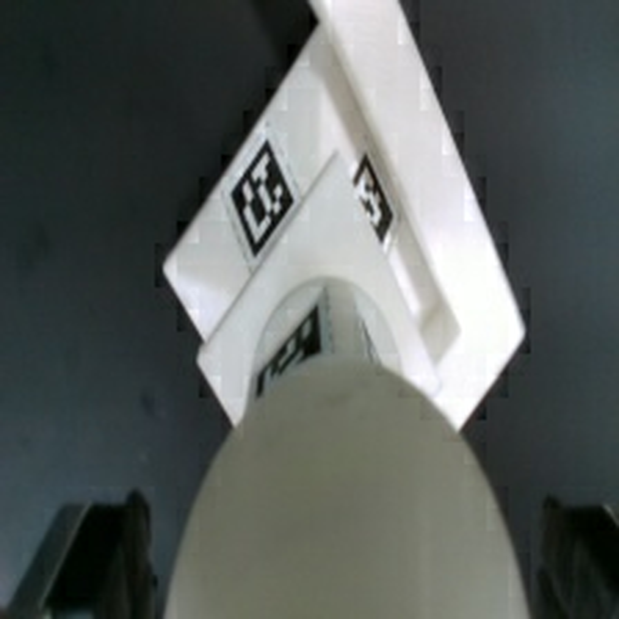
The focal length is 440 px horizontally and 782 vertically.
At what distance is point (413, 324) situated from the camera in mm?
138

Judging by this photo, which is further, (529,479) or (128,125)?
(529,479)

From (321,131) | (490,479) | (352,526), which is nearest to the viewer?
(352,526)

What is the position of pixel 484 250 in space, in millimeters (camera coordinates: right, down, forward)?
(67, -12, 172)

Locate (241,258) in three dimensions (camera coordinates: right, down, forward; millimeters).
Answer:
(-28, -10, 169)

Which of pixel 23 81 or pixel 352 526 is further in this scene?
pixel 23 81

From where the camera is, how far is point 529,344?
0.213 metres

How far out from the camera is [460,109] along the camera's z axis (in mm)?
190

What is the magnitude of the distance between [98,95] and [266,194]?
0.071 m

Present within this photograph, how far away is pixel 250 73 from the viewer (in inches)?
7.02

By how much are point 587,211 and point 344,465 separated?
19.1cm

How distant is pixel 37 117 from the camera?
6.80 inches

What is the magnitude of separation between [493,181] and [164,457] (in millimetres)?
166

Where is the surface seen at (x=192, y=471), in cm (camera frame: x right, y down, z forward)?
(-5.7, 4.4, 20.6)

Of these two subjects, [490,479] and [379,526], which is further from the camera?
[490,479]

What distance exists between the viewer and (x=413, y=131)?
0.525 feet

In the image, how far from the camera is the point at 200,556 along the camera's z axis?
0.067 meters

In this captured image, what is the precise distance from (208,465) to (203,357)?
83mm

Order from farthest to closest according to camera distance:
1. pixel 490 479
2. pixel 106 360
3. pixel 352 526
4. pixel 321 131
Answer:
pixel 490 479, pixel 106 360, pixel 321 131, pixel 352 526

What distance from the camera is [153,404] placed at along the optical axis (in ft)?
0.650

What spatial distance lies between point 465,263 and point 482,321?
0.65 inches

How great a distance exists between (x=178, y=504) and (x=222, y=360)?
9.5cm

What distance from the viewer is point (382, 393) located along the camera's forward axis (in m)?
0.070
